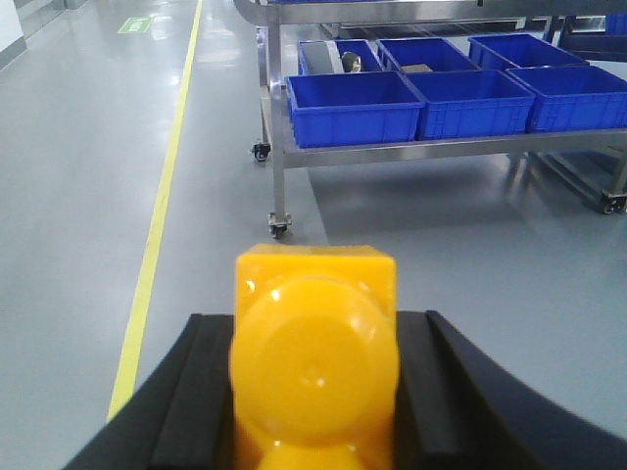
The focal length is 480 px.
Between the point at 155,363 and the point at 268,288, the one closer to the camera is the point at 268,288.
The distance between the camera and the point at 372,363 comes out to 0.3 ft.
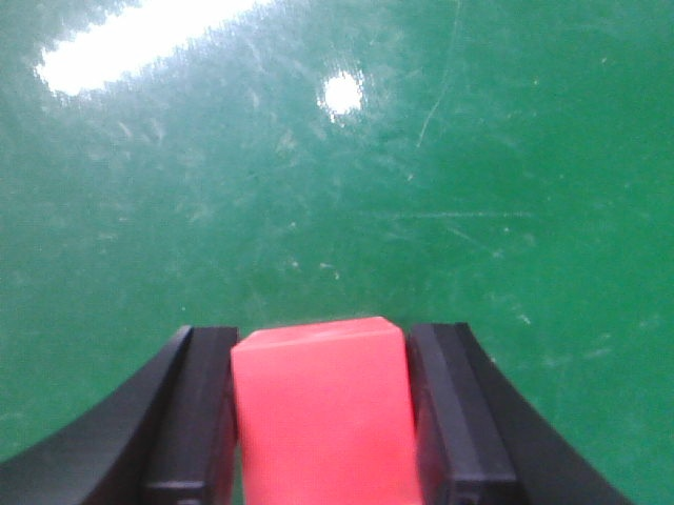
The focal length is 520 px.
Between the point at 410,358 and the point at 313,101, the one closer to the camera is the point at 410,358.
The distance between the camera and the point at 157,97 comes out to 0.5 ft.
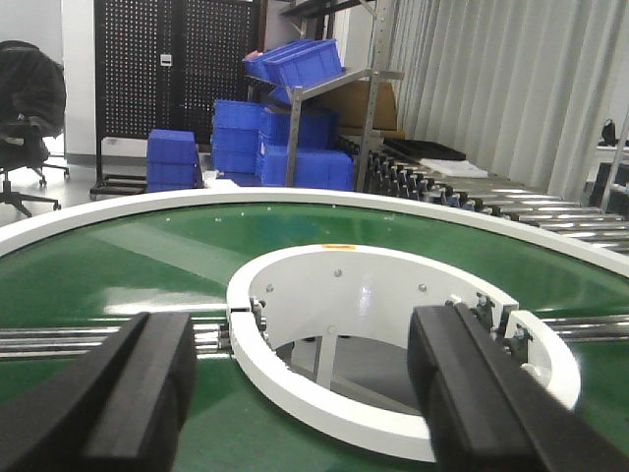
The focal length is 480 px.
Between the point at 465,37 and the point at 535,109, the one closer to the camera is the point at 535,109.
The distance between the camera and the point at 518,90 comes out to 9.1 ft.
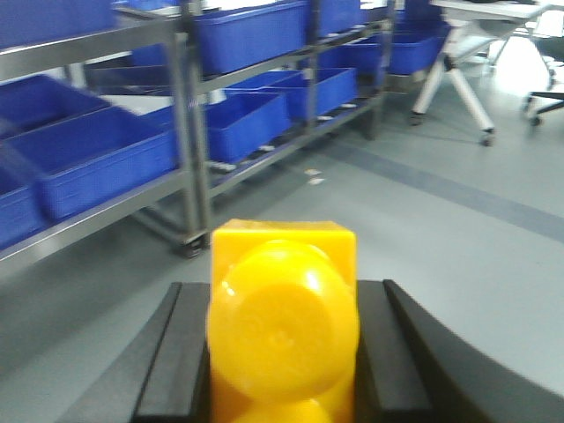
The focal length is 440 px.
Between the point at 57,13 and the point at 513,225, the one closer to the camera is the point at 57,13.
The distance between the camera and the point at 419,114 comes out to 9.1 ft.
